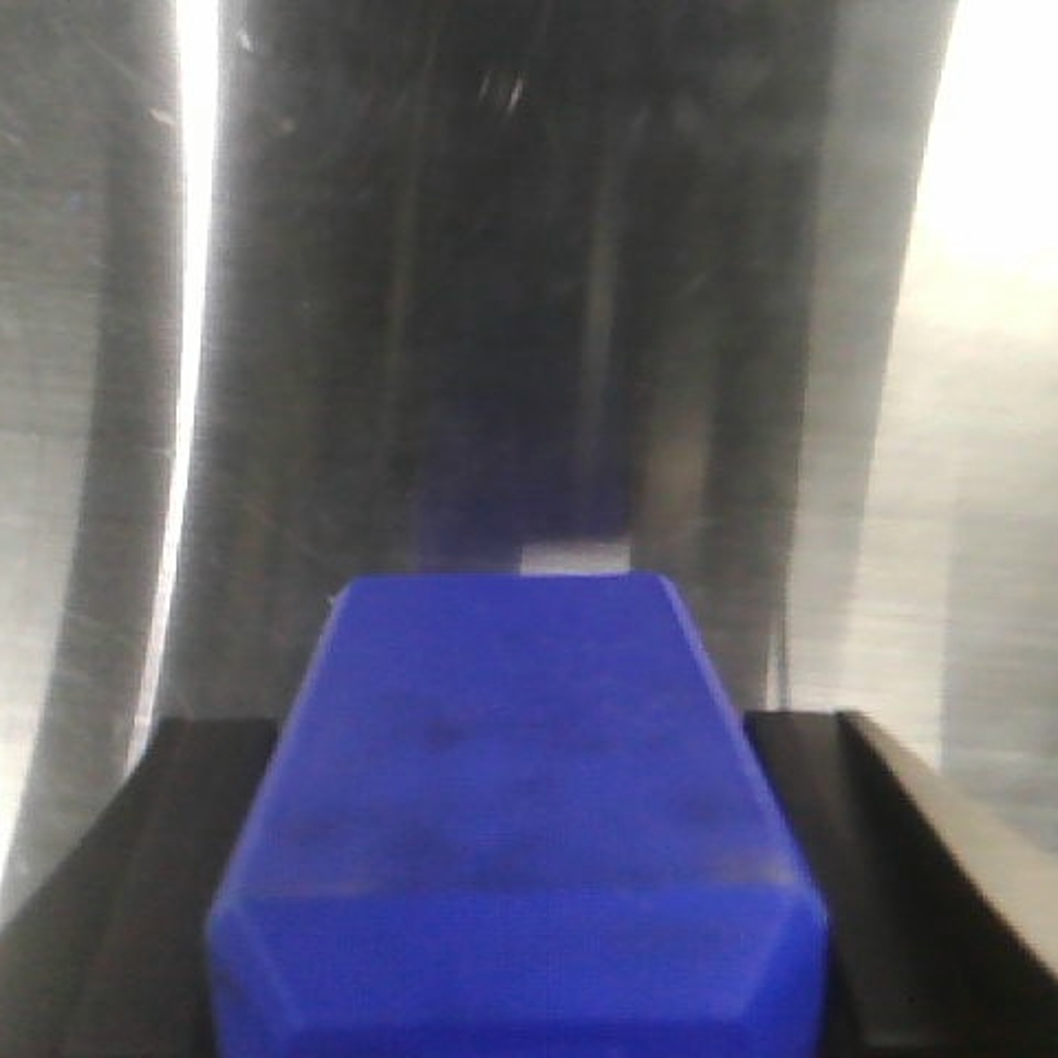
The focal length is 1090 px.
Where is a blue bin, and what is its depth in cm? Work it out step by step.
Location: (514, 849)
Endpoints: (250, 816), (781, 816)
Size in the image = 781 - 250 = 531 px
Real size ~ 3.7 cm
Distance = focal length * real size / size in the image = 1090 * 3.7 / 531 = 7.6 cm
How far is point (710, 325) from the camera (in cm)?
18.5
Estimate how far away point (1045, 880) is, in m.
0.079
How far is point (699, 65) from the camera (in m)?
0.178
